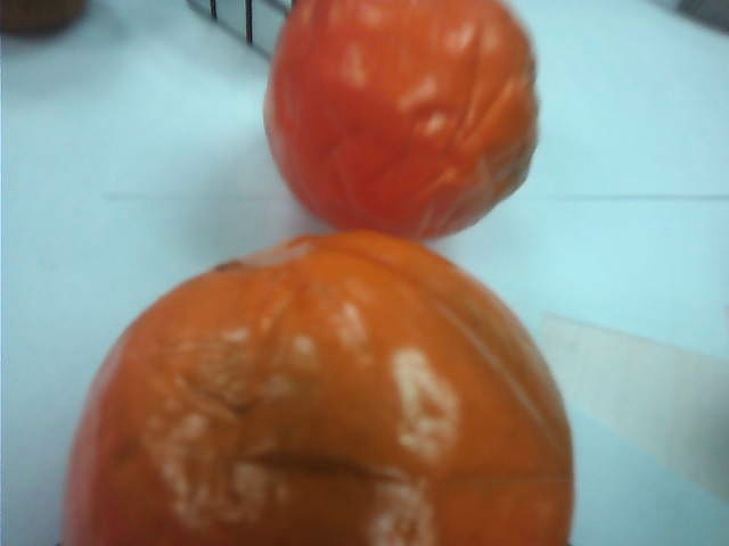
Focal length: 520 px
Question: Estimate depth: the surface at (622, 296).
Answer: 0.171 metres.

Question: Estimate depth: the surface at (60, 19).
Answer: 0.181 metres.

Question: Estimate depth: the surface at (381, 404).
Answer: 0.061 metres.

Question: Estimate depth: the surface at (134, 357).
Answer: 0.070 metres.

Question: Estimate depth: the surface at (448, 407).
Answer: 0.063 metres.

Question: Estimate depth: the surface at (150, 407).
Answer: 0.064 metres.

